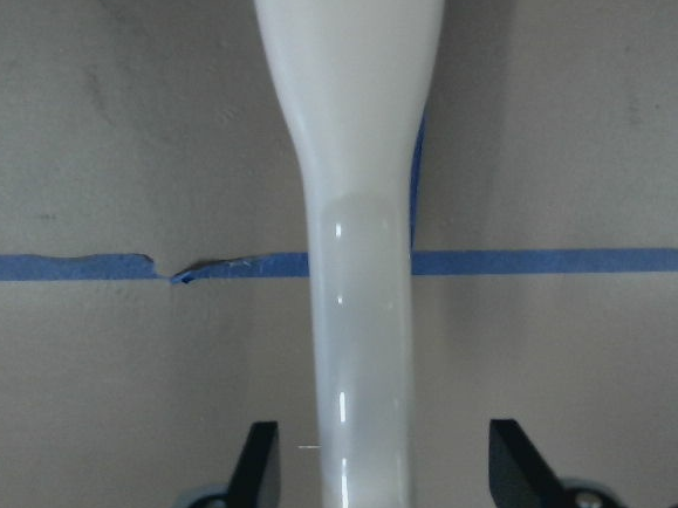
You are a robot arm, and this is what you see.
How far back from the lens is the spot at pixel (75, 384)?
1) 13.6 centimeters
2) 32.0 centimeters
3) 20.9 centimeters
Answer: 3
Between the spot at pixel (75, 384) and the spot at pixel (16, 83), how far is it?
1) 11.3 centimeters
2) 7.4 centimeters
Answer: 1
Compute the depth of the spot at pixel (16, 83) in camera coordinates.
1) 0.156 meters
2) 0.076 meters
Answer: 1
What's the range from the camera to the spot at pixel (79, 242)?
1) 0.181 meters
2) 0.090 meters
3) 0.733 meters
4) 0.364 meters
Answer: 1
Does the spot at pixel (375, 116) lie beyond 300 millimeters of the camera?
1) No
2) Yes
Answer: 1
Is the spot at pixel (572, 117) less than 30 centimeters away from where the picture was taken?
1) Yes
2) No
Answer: 1
